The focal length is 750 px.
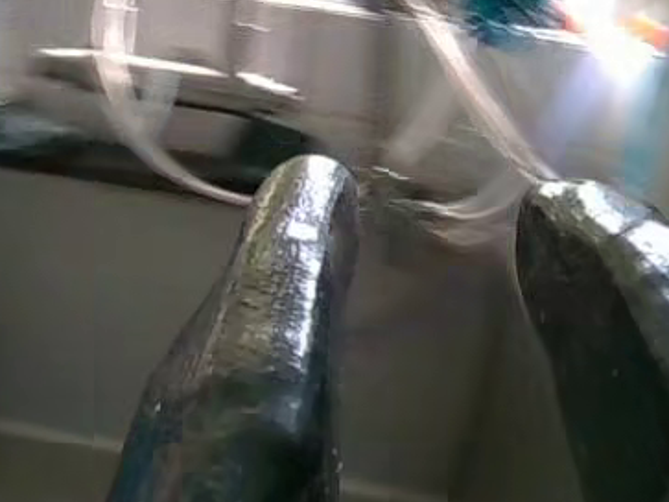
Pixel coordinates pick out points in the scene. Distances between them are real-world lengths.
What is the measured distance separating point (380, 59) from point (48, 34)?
25.0 centimetres

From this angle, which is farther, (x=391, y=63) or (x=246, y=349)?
(x=391, y=63)

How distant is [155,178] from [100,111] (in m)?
0.071

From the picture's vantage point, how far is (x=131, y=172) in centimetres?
52.0

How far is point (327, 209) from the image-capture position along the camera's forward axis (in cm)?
8.0

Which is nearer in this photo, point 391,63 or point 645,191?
point 645,191

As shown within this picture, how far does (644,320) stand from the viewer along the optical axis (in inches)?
2.61

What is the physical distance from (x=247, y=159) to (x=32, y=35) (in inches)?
7.50

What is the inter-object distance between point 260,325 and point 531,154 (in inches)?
15.53

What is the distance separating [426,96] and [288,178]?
459 millimetres

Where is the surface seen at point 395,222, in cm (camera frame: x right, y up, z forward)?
(3.4, 1.6, 40.5)

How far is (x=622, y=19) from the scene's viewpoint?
19.88 inches

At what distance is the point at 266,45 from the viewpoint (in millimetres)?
514

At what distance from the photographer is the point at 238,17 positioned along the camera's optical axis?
50.0 centimetres

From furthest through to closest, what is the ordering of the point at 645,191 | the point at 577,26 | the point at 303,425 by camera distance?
the point at 577,26 → the point at 645,191 → the point at 303,425

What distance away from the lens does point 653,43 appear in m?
0.493

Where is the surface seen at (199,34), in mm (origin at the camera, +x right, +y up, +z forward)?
(-97, 157, 520)

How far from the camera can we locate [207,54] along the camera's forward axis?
0.524m

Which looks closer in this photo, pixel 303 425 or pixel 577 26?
pixel 303 425

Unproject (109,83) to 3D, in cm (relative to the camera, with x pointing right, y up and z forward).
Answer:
(-15.1, 11.3, 48.8)

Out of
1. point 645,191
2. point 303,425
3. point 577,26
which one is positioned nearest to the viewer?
point 303,425

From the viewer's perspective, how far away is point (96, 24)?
0.490m

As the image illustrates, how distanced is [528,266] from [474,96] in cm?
37.8
